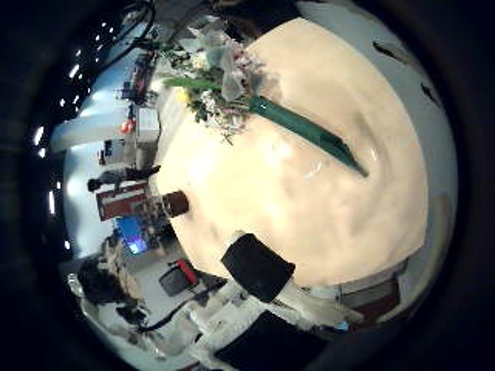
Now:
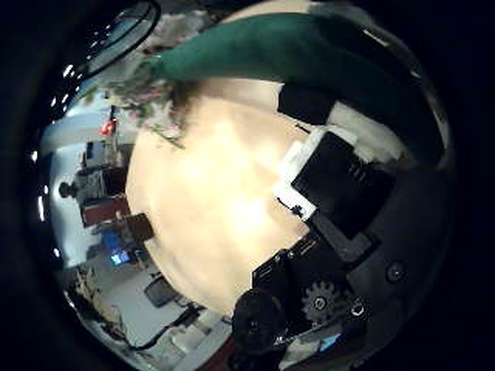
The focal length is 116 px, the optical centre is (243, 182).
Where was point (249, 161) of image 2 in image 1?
[279, 136]
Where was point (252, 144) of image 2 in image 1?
[280, 127]
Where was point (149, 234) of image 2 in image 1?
[184, 208]
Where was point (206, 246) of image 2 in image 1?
[246, 197]
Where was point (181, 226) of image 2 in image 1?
[226, 187]
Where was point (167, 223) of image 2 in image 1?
[212, 189]
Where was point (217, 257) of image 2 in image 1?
[254, 204]
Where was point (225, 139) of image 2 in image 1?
[265, 126]
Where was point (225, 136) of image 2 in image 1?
[265, 124]
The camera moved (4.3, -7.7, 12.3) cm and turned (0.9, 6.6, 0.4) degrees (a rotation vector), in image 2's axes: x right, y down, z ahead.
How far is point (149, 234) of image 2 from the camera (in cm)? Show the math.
Match in image 1: (184, 208)
Lens distortion: too large to triangulate
Depth by eye ≈ 35.4 cm
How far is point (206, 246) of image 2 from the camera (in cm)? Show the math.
Match in image 1: (246, 197)
Lens distortion: too large to triangulate
Depth by eye ≈ 20.1 cm
